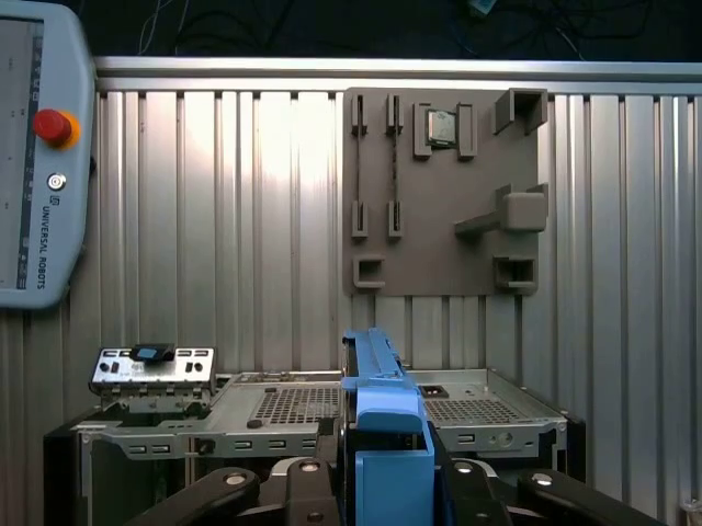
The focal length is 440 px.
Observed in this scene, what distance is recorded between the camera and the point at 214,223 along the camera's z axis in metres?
0.457

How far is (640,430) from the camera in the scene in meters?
0.472

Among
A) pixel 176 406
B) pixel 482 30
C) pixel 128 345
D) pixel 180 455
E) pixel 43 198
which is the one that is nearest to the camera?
pixel 180 455

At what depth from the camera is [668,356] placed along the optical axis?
47.4 cm

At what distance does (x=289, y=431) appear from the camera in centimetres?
28.8

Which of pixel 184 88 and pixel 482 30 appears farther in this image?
pixel 482 30

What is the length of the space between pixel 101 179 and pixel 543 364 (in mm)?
512

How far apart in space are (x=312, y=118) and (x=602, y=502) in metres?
0.435

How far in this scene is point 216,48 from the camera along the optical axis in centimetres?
129.8

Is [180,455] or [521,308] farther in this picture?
[521,308]

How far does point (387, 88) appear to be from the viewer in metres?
0.454

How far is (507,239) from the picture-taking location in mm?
461

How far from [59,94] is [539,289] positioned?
0.528 meters

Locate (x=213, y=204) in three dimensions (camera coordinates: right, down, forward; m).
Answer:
(-0.145, -0.068, 0.457)

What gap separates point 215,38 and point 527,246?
4.023 feet

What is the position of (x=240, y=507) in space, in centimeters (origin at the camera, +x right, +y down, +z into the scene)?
(-2.5, 5.4, 9.7)

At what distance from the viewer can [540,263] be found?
469mm

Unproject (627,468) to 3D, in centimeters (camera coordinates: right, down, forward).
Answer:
(30.5, 22.0, 47.2)

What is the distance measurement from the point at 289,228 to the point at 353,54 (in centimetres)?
105.0

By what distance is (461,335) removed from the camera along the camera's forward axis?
465 mm

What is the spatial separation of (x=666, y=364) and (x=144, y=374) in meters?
0.526

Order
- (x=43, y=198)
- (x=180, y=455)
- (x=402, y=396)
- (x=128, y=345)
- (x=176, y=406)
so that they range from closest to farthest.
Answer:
(x=402, y=396)
(x=180, y=455)
(x=176, y=406)
(x=43, y=198)
(x=128, y=345)

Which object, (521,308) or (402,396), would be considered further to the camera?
(521,308)
